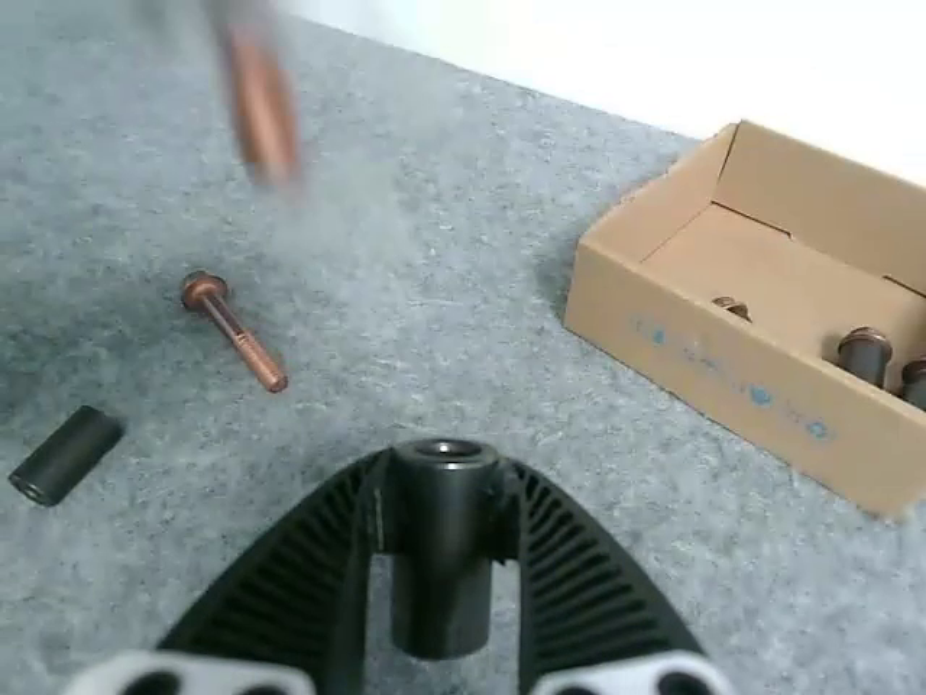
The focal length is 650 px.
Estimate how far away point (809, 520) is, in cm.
24.2
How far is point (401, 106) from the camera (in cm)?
45.9
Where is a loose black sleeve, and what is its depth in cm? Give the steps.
Pixel: (65, 453)
Edge pixels: (50, 436), (87, 472)
Size in the image = sqrt((87 - 50)**2 + (472 - 436)**2) = 52 px
Real size ~ 1.9 cm
Distance from the camera = focal length * real size / size in the image = 650 * 1.9 / 52 = 23.8 cm
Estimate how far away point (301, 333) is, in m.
0.295
